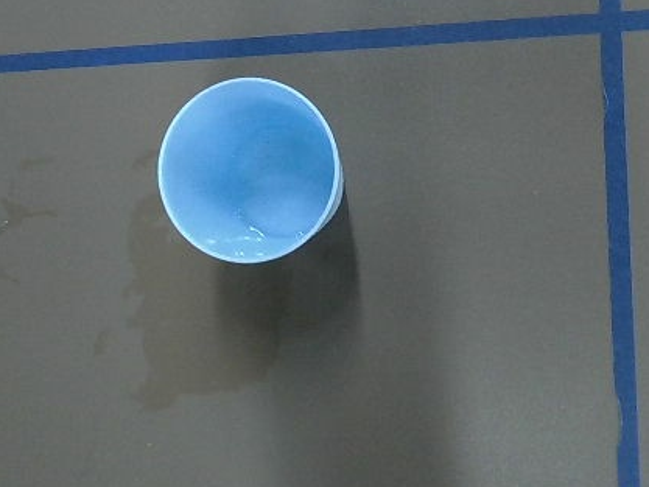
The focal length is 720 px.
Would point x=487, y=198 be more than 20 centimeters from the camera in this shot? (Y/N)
Y.
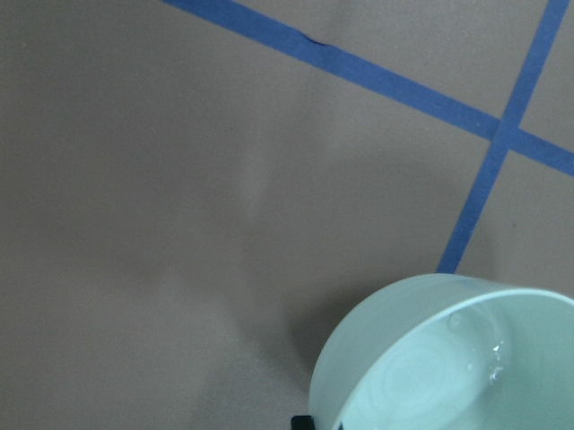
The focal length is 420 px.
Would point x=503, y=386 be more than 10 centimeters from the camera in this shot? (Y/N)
Y.
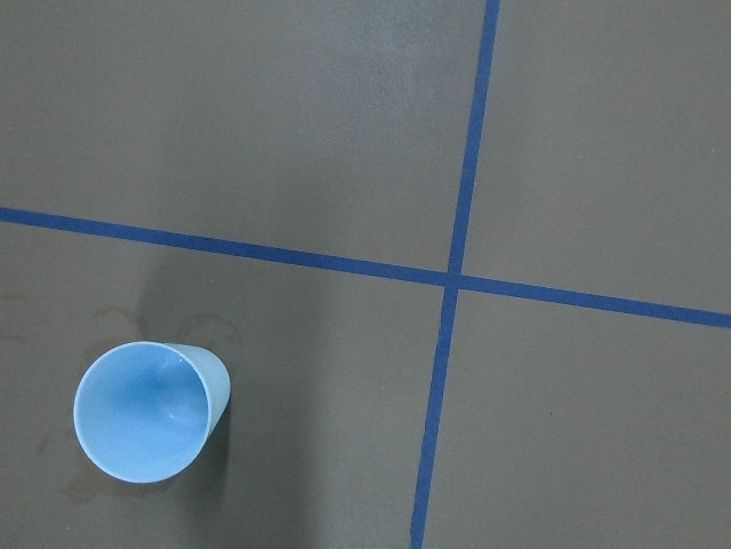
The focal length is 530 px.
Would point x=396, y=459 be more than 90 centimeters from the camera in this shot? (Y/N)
N.
